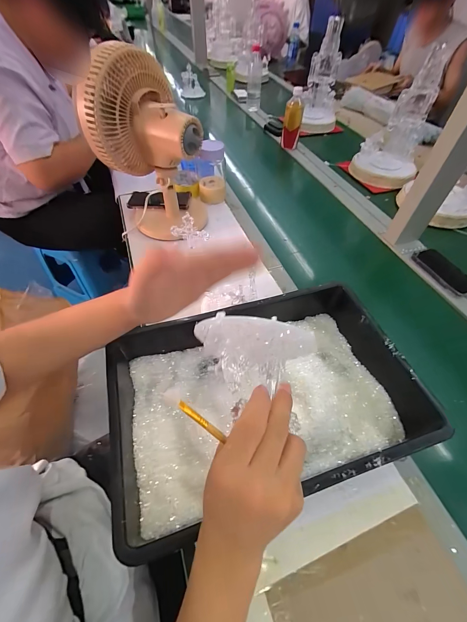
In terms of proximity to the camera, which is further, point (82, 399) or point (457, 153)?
point (82, 399)

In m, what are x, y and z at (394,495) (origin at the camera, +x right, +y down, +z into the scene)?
(0.219, 0.252, 0.368)

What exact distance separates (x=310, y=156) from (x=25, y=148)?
924 mm

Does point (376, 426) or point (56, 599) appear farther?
point (376, 426)

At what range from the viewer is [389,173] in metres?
0.893

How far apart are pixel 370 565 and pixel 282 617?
0.118 metres

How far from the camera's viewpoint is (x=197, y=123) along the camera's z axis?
53.1 centimetres

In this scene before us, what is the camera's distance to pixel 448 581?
31.7 cm

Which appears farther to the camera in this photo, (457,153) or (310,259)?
(310,259)

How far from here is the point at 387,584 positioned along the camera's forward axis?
31.6 centimetres

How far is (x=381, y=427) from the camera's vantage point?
39.6 cm

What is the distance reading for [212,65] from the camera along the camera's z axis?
5.985ft

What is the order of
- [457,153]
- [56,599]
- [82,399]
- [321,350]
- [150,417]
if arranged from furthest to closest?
[82,399], [457,153], [321,350], [150,417], [56,599]

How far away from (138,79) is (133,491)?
2.290ft

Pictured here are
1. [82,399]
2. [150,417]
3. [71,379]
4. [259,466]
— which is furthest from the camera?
[82,399]

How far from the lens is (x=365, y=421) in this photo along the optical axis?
40.6cm

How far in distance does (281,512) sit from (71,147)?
35.50 inches

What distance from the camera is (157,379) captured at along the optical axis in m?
0.449

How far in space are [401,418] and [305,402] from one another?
0.486 feet

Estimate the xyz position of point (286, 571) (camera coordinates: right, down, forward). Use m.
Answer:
(0.063, 0.311, 0.320)

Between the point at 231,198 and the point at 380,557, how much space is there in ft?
2.897

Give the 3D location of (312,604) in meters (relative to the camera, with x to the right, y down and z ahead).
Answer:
(0.089, 0.333, 0.305)

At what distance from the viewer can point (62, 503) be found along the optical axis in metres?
0.386
